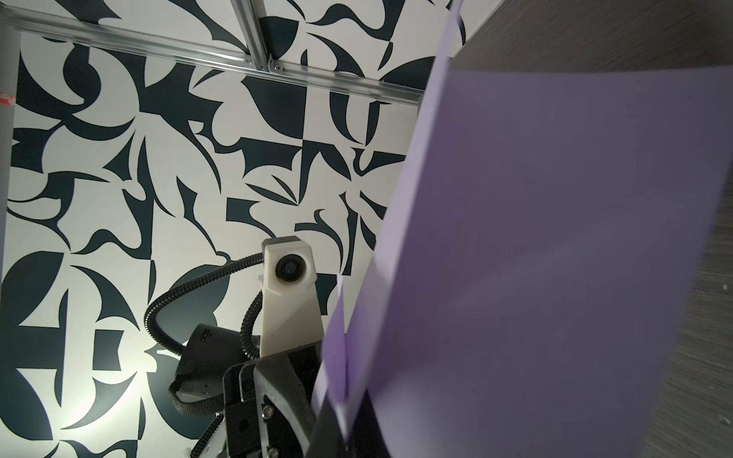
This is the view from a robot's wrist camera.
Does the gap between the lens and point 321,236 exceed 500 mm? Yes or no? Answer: Yes
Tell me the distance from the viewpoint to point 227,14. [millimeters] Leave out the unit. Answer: 510
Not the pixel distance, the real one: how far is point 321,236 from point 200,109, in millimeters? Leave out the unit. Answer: 422
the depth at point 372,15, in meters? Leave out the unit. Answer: 0.471
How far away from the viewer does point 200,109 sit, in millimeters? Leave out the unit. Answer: 637
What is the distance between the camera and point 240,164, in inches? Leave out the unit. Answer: 25.9
